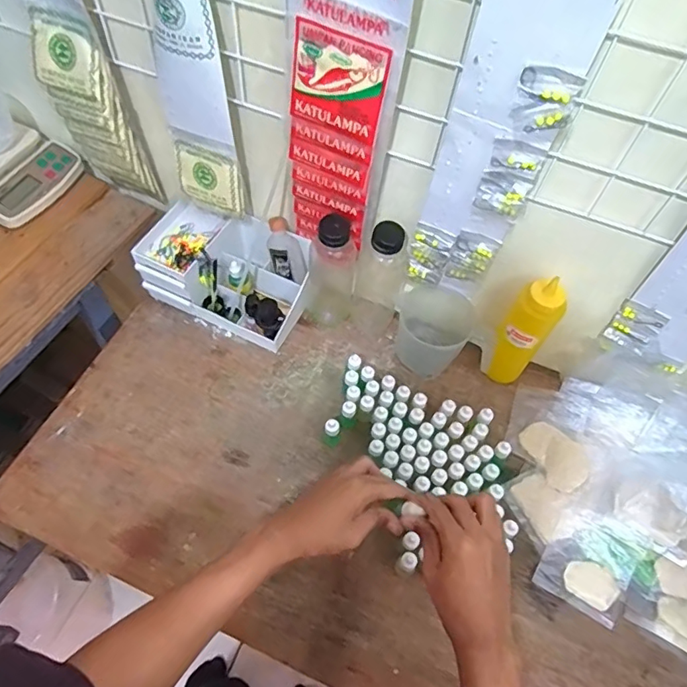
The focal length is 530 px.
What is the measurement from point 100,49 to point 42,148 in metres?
0.25

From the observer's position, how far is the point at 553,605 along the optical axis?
62.4 centimetres

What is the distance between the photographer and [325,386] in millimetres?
748

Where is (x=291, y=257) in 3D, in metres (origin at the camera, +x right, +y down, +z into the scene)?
(-0.074, -0.124, 0.751)

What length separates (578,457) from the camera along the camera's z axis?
0.69m

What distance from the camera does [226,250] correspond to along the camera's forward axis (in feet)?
2.59

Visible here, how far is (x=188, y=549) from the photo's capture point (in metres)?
0.63

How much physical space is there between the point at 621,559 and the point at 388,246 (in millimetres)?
472

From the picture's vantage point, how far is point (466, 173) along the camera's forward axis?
1.790ft

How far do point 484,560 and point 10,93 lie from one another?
0.89m

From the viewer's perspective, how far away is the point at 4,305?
0.69m

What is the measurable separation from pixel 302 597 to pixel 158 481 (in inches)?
9.06

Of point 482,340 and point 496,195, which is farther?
point 482,340

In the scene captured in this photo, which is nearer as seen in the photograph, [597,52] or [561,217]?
[597,52]

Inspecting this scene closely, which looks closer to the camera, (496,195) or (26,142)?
(496,195)

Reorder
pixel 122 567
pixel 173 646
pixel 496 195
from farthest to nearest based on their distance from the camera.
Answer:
pixel 122 567 → pixel 496 195 → pixel 173 646

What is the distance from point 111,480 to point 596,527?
610mm

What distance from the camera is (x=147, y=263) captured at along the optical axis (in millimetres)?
732

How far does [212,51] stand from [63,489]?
0.55 m

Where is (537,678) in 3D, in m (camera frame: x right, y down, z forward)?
(0.216, 0.373, 0.585)

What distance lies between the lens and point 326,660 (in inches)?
22.93

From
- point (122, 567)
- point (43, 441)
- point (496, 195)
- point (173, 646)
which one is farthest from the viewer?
point (43, 441)

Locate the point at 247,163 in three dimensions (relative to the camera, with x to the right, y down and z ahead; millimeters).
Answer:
(-128, -240, 700)
